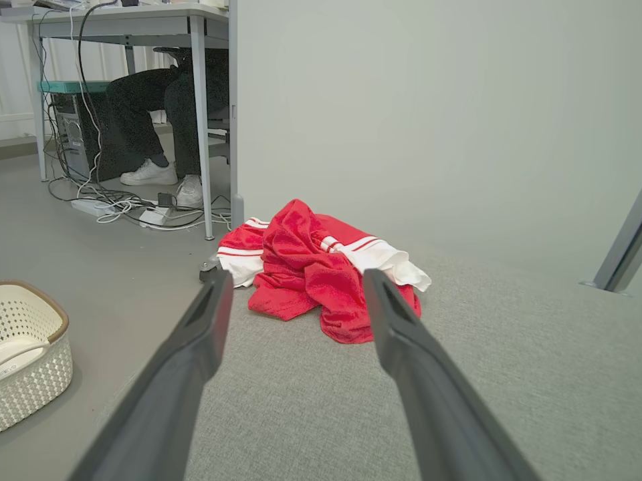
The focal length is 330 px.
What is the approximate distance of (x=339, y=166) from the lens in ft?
2.93

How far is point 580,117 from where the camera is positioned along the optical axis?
66.1cm

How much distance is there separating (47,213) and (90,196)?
237 mm

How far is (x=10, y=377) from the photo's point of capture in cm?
48.9

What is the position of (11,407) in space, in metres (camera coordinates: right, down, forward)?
(-0.531, 0.286, 0.506)

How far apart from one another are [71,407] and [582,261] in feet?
3.65

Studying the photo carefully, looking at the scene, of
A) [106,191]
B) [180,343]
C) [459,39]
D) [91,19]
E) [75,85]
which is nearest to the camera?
[180,343]

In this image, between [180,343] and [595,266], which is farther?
[595,266]

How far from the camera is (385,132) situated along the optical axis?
0.82m

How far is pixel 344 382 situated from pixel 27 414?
2.148 ft

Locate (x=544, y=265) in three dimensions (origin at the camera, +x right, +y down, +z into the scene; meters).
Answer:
(0.520, 0.059, 0.780)

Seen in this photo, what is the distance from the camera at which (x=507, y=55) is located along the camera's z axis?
0.67 meters

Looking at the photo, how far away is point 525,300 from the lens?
0.39 m

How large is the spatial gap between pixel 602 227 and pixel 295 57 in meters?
0.80

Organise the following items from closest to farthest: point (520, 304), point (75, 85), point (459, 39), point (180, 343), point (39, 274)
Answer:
point (180, 343) < point (520, 304) < point (459, 39) < point (39, 274) < point (75, 85)

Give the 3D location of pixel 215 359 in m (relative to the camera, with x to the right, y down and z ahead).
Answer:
(-0.027, 0.030, 0.080)

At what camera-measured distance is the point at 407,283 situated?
0.35 meters

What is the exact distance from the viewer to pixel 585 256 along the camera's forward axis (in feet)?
2.43

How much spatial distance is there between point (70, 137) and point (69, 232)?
0.74m

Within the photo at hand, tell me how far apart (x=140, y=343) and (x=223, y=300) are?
2.686 ft

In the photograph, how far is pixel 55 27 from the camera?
1257 millimetres

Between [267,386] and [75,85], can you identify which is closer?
[267,386]

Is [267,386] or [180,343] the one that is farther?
[267,386]
